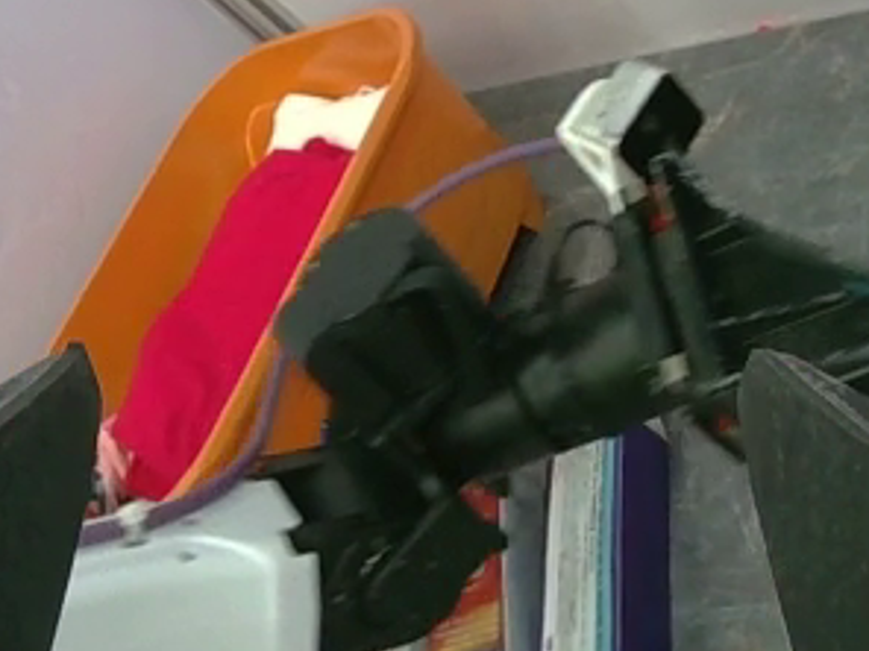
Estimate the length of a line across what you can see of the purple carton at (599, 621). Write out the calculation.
Real span ≈ 5.9 cm
Edge pixels: (544, 621), (667, 621)
Span in pixels = 667 − 544 = 123 px
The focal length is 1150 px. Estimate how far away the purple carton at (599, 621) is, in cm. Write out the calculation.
Depth = focal length × real span / span in pixels = 1150 × 5.9 / 123 = 55.2 cm
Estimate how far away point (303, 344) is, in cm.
40.5
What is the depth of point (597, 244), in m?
0.721
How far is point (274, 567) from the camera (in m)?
0.406
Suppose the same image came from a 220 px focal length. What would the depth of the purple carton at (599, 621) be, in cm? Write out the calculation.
Depth = focal length × real span / span in pixels = 220 × 5.9 / 123 = 10.6 cm
